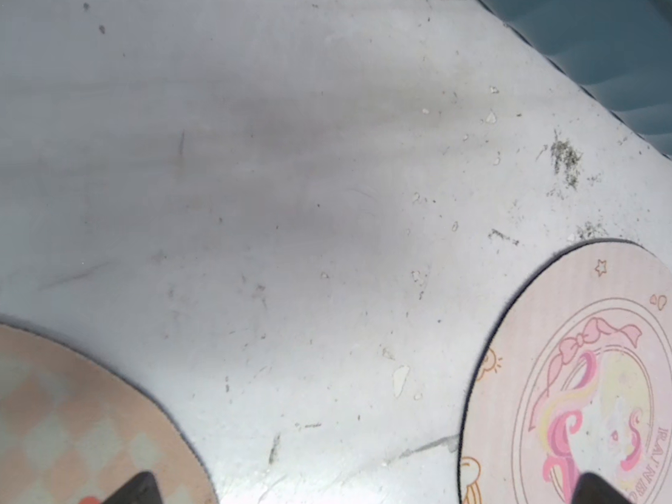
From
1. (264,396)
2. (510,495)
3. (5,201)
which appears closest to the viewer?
(5,201)

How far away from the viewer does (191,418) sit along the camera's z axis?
127 millimetres

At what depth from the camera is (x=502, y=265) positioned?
0.549 ft

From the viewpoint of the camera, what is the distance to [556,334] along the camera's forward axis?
0.591ft

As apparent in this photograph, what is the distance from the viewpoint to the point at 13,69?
0.361 feet

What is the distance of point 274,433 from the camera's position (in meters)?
0.136

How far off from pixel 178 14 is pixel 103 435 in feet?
0.368

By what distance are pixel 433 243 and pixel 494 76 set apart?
70mm

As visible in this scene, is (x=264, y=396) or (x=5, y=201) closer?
(x=5, y=201)

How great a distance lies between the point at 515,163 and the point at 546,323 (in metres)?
0.070

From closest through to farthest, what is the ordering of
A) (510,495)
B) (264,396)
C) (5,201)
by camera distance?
(5,201), (264,396), (510,495)

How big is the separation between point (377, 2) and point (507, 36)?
61 millimetres

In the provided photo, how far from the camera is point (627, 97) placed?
0.514 ft

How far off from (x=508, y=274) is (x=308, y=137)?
99 mm

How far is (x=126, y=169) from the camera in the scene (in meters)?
0.119

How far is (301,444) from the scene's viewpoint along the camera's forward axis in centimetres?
13.9

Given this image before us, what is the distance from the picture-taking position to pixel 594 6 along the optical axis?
4.74 inches

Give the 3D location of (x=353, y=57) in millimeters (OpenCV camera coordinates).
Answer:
(7, -62, 141)

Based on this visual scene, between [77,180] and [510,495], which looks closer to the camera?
[77,180]

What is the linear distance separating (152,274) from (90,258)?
0.050 feet

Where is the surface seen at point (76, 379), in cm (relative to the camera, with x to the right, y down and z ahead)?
(-6.9, 3.2, 11.6)

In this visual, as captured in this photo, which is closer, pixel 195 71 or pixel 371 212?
pixel 195 71

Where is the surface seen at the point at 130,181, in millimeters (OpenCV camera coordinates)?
(-56, -18, 119)
